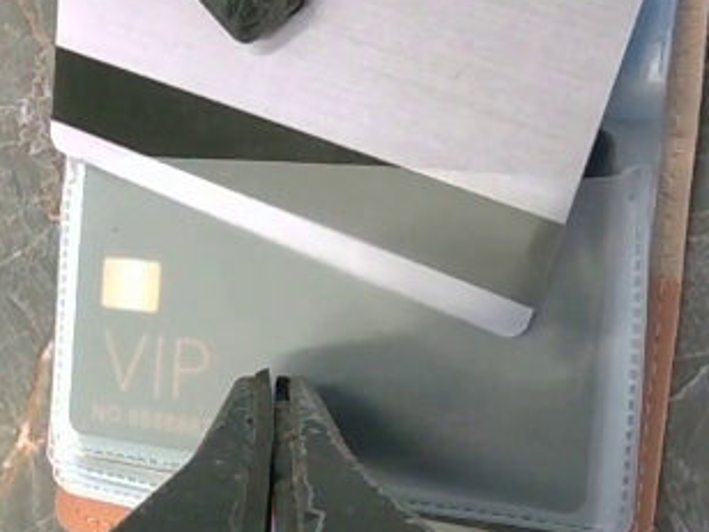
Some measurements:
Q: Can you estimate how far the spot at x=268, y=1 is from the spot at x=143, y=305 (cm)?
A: 5.4
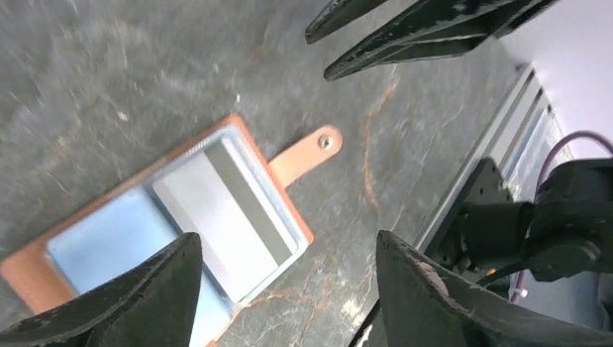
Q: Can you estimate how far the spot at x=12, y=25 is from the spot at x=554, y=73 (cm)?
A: 62.1
